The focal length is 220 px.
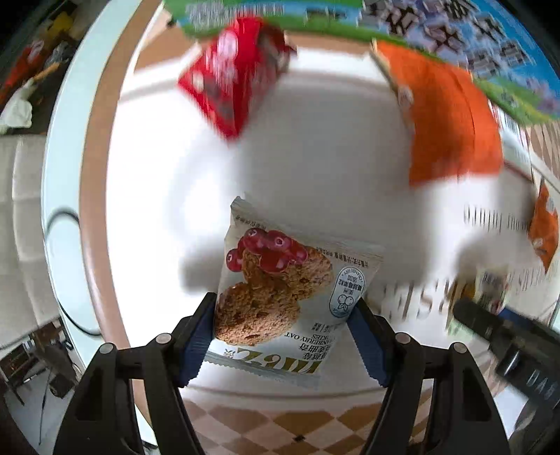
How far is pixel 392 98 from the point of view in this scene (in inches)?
3.62

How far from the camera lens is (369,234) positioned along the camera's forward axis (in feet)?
0.35

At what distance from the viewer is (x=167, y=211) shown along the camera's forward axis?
104mm

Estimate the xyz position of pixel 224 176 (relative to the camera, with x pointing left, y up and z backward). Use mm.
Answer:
(28, 30, -101)

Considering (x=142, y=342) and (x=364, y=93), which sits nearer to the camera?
(x=364, y=93)

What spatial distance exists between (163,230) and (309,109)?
101 millimetres

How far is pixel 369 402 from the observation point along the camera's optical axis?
0.14 meters

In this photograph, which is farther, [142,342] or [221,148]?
[142,342]

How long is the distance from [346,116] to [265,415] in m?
0.22

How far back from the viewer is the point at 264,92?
9.1 cm

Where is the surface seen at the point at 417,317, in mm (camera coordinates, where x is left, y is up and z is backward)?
(-93, -54, -119)

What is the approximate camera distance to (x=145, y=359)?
0.06 meters

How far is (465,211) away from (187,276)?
0.595 feet

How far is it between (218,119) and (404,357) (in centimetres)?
12.4

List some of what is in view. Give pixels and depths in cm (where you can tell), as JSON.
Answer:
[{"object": "blue-green milk carton box", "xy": [455, 39]}, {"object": "white printed tablecloth", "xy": [315, 158], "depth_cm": 10.0}, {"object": "large orange foil snack bag", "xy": [452, 123]}, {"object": "red foil snack pouch", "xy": [235, 77], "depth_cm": 7.1}]

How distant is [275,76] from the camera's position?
0.09 meters

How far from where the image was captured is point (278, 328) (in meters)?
0.10
